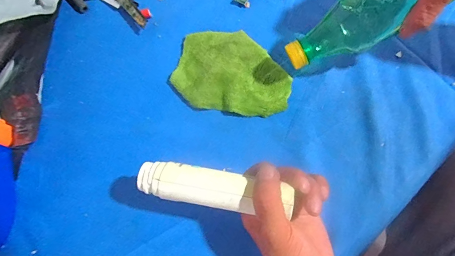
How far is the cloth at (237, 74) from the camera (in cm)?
38.2
